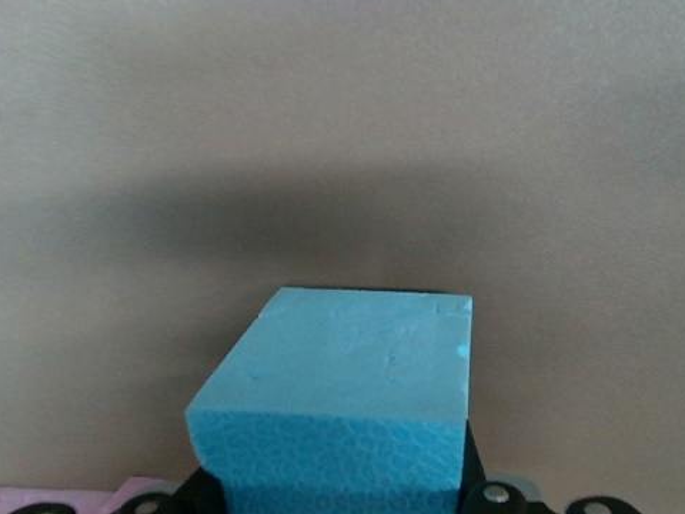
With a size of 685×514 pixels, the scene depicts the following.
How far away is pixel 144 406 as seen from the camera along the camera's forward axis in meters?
0.221

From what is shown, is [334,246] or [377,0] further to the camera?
[334,246]

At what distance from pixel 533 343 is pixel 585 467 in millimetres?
51

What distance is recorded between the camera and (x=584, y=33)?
0.148m

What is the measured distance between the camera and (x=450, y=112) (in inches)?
6.40

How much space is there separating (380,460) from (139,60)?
14.4 centimetres

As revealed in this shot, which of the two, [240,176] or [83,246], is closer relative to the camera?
[240,176]

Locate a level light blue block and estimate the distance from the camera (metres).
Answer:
(341, 424), 0.111 metres

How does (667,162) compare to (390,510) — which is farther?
(667,162)

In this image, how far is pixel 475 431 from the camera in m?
0.193

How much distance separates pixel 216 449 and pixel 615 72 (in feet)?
0.467

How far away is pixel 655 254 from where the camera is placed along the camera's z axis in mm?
161

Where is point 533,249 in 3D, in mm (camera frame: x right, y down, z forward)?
(60, -2, 169)

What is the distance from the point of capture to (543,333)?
0.580 ft

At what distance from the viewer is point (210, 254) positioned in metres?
0.194

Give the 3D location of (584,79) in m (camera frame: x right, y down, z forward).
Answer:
(0.069, -0.051, 0.151)

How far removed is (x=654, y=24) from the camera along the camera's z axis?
14.3 cm

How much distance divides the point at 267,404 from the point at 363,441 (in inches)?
0.82
